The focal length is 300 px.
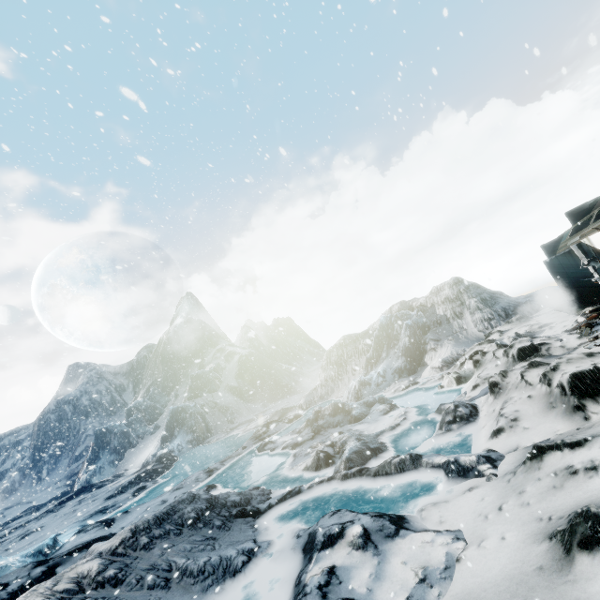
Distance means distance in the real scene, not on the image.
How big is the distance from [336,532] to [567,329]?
11.9 m

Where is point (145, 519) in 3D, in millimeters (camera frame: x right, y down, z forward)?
(-4566, 6509, 8883)

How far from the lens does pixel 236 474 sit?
1684 centimetres

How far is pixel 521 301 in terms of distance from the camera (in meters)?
21.7

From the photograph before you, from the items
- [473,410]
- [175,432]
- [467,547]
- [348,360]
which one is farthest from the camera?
[175,432]

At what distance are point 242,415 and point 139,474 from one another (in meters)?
18.1

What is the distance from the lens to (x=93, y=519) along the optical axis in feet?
64.1

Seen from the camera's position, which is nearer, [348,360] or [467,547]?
[467,547]

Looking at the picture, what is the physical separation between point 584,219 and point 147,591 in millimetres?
21110

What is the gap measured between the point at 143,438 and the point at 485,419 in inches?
2090

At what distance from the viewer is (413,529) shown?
5.75 m

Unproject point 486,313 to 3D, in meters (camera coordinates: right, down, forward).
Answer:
(13.52, 0.99, 21.80)

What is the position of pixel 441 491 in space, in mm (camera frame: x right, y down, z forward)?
(3219, 4374, 6844)

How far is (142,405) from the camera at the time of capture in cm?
5534

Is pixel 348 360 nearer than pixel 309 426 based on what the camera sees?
No

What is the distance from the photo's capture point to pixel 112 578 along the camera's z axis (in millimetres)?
7180

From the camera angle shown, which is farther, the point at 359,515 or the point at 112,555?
the point at 112,555

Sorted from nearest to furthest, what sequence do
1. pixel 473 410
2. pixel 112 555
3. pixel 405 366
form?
pixel 112 555, pixel 473 410, pixel 405 366

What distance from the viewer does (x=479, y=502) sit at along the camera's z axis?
5.50 m

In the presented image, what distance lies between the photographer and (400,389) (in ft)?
61.5

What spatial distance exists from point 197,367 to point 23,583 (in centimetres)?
5278

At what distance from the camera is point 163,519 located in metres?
8.92

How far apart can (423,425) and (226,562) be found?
27.1 ft
